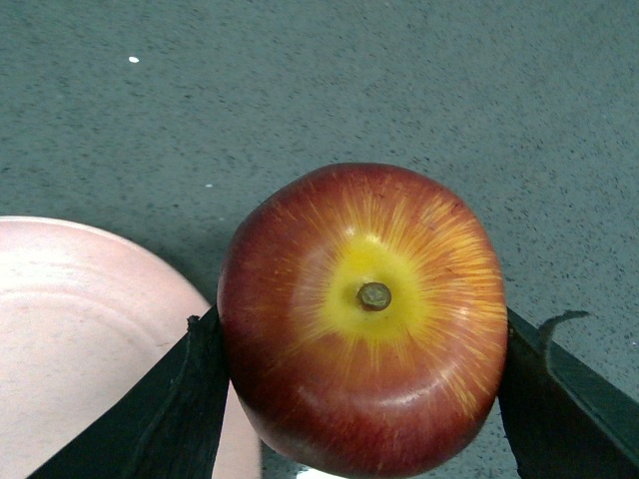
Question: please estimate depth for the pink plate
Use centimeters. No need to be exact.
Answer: ~19 centimetres

